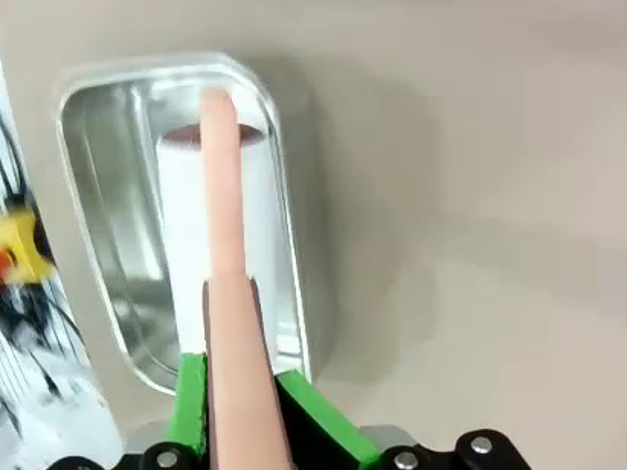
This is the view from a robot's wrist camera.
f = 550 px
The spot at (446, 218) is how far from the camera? 256mm, roughly.
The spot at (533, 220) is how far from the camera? 238mm, roughly.
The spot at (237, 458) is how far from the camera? 103mm, roughly.
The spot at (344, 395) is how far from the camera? 331mm, roughly.
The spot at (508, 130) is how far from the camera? 226mm, roughly.
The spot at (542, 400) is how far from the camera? 274mm, roughly.
